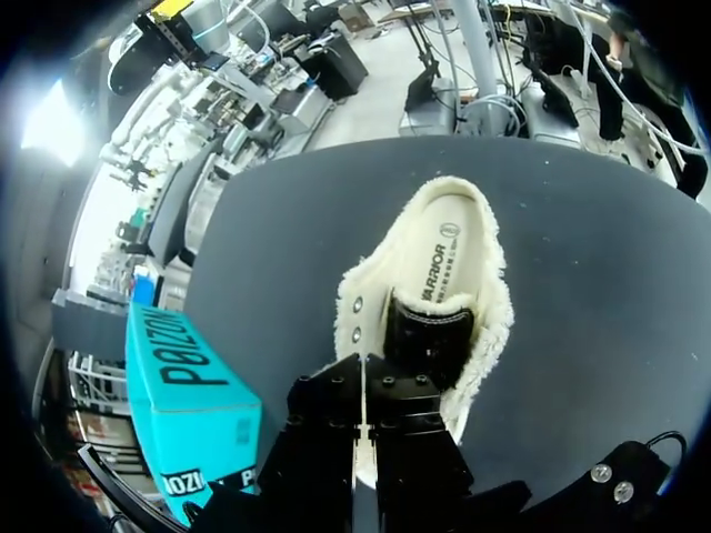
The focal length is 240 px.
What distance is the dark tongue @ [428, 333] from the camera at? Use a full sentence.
The dark tongue @ [428, 333] appears at a camera distance of 111 mm.

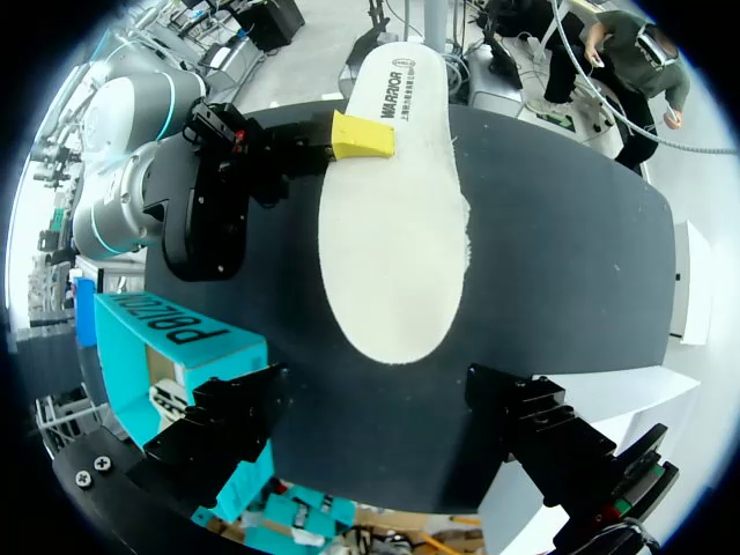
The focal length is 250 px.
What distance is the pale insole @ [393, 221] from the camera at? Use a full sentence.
The pale insole @ [393, 221] appears at a camera distance of 131 mm.

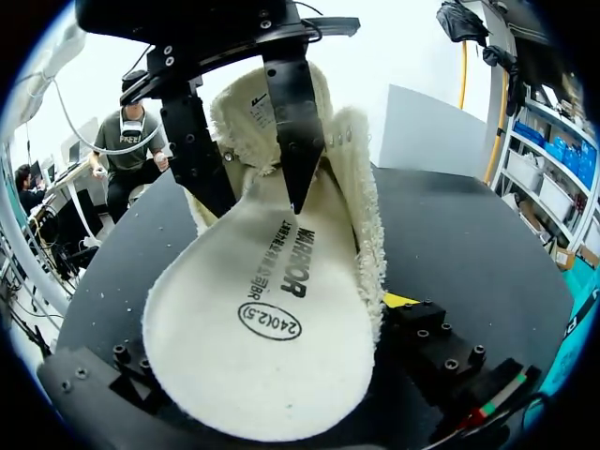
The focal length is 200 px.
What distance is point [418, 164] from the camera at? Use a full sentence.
Point [418, 164] appears at a camera distance of 300 mm.

